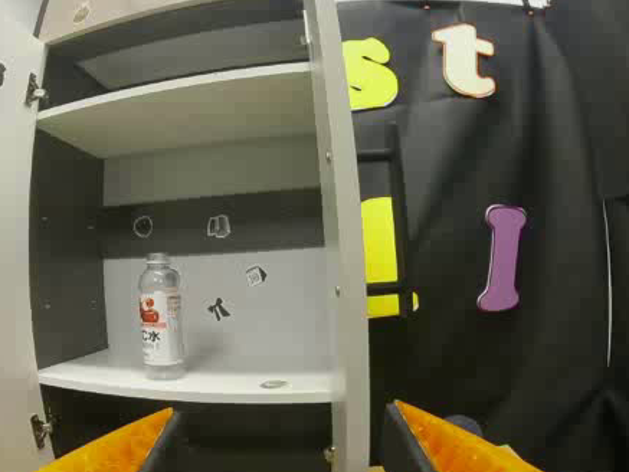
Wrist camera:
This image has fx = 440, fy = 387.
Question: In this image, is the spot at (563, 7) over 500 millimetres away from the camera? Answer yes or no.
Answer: Yes.

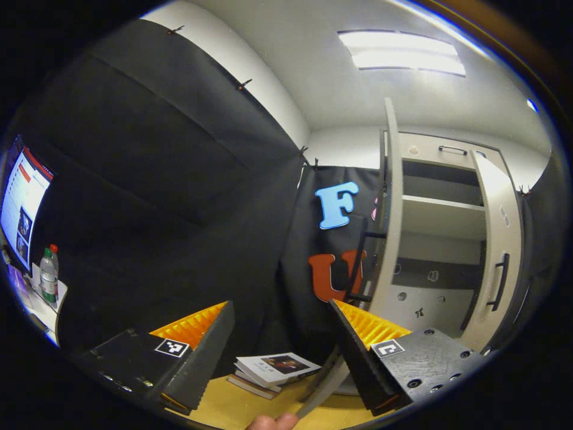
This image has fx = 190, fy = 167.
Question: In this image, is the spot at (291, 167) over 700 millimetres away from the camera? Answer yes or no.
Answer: Yes.

